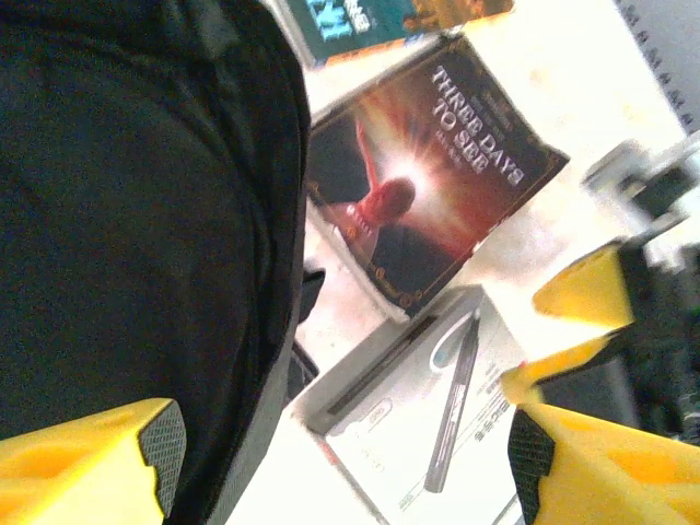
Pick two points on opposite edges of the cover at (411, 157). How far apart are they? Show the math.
True size ≈ 13.9 cm
Edges: (358, 94), (481, 240)
Apparent size = √((481 - 358)² + (240 - 94)²) = 191 px
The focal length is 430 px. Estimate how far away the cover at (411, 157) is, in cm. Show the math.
Depth = focal length · true size / apparent size = 430 · 13.9 / 191 = 31.3 cm
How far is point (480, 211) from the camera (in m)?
0.324
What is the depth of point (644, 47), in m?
0.537
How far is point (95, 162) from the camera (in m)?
0.204
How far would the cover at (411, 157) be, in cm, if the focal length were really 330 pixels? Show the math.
Depth = focal length · true size / apparent size = 330 · 13.9 / 191 = 24.0 cm
